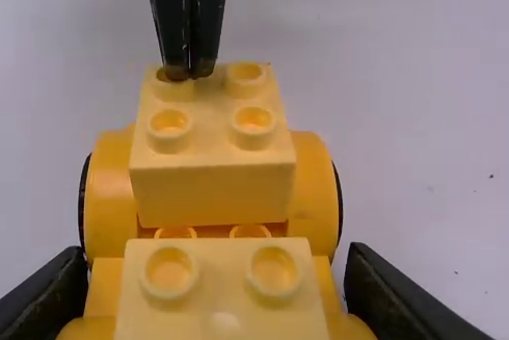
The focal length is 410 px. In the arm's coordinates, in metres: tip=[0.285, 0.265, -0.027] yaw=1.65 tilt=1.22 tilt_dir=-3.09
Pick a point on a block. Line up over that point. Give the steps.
Block: at (212, 182)
Where the gripper would land: (218, 268)
Gap right in the picture ≈ -0.003 m
Gap up in the picture ≈ 0.005 m
Picture right, in the arm's axes = (cos(yaw), sin(yaw)) = (cos(1.65), sin(1.65)) = (-0.079, 0.997)
Picture up, in the arm's axes = (-sin(yaw), cos(yaw)) = (-0.997, -0.079)
Move = gap right · picture right + gap up · picture up = -0.003 · (-0.079, 0.997) + 0.005 · (-0.997, -0.079) = (-0.005, -0.003) m
Target = tip + move = (0.285, 0.265) + (-0.005, -0.003) = (0.280, 0.262) m
Distance to move = √((-0.005)² + (-0.003)²) = 0.006 m
Lined up to begin with (within 0.02 m)? 0.006 < 0.02, so yes
